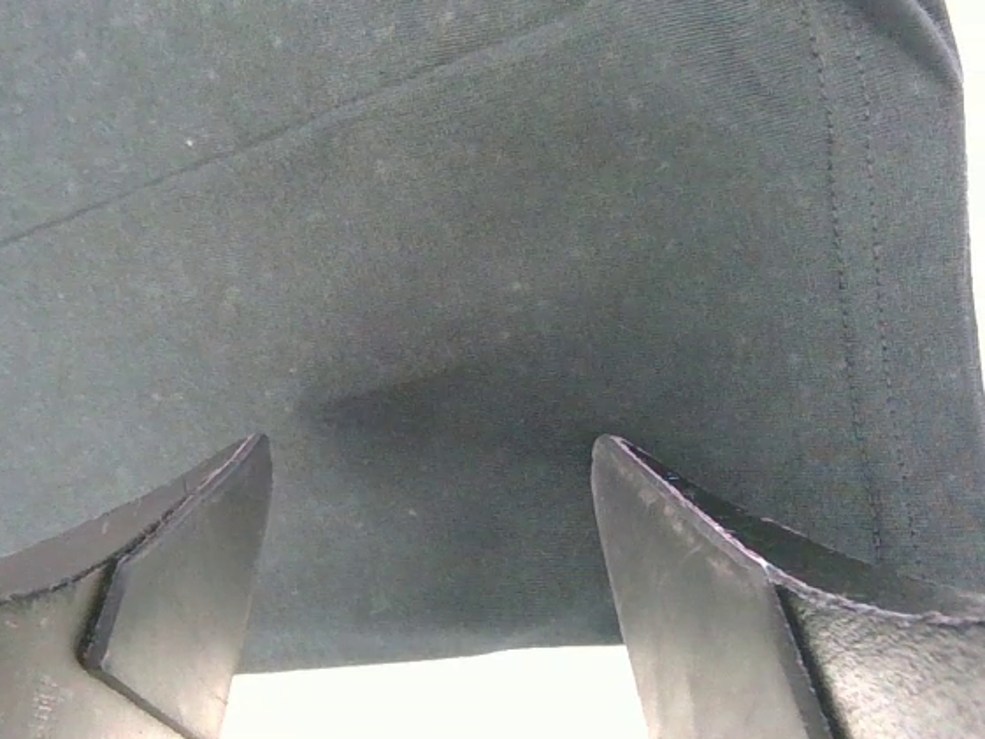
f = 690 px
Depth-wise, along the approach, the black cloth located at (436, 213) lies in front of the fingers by 0.032 m.
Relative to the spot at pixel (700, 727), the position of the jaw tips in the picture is higher.
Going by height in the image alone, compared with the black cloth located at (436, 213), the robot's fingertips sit lower.
